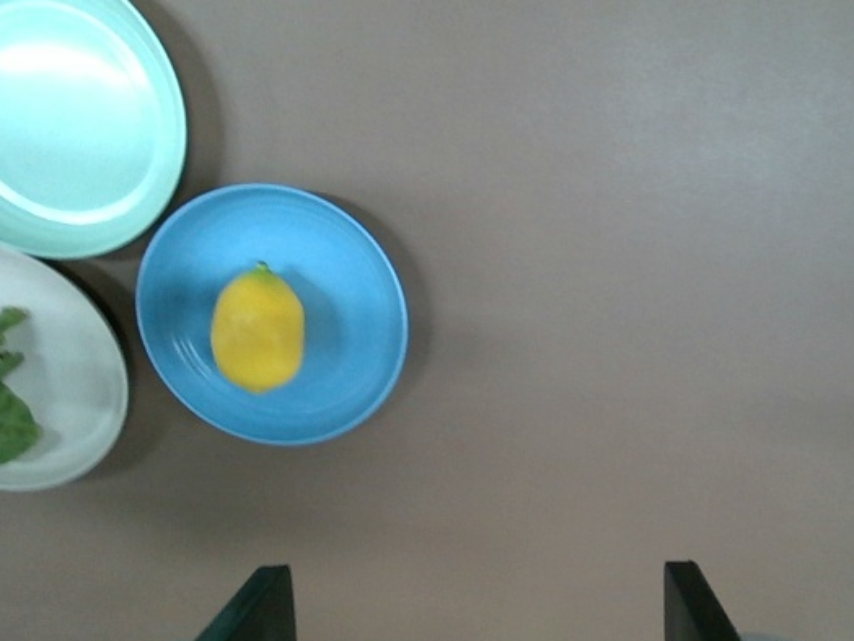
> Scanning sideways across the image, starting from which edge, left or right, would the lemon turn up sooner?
Left.
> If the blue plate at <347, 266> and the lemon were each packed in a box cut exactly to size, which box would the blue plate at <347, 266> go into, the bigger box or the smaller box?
The bigger box.
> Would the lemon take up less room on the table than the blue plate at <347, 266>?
Yes.
